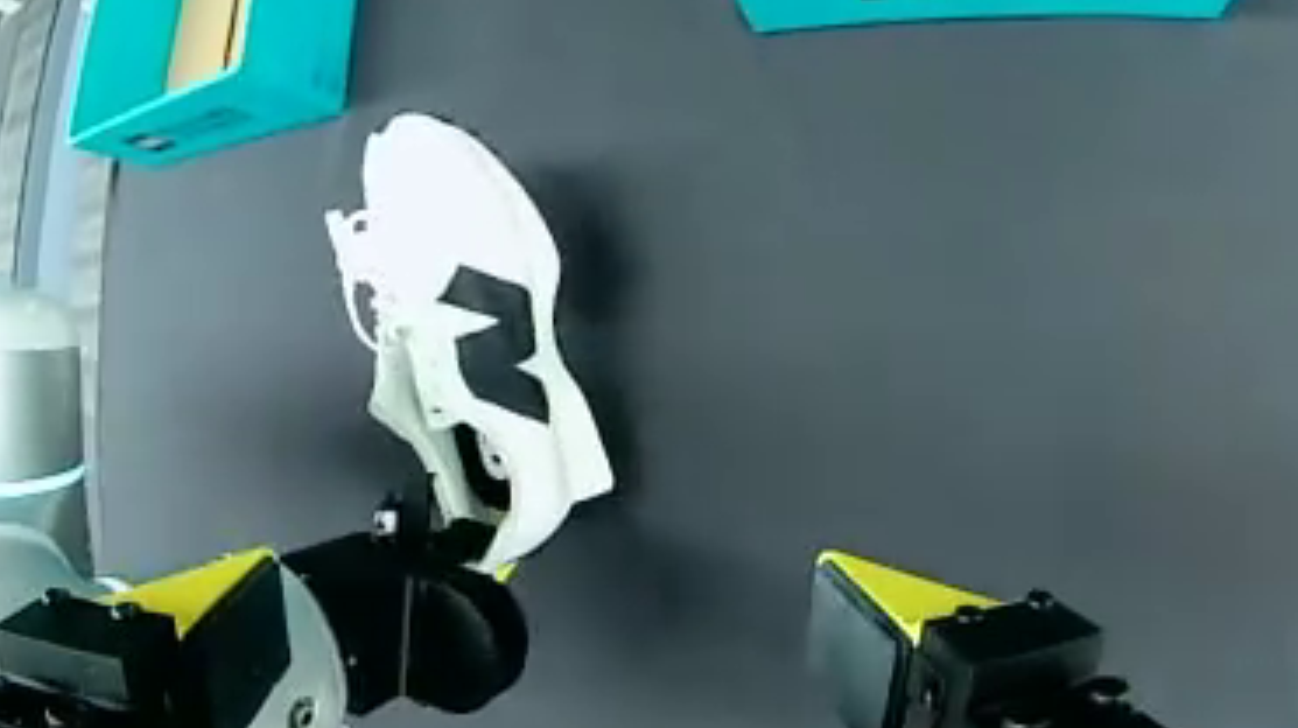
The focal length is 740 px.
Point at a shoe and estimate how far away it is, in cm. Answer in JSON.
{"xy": [446, 250], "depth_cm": 43.9}
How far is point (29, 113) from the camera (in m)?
1.16
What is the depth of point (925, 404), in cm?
42.8
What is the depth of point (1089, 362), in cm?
37.7
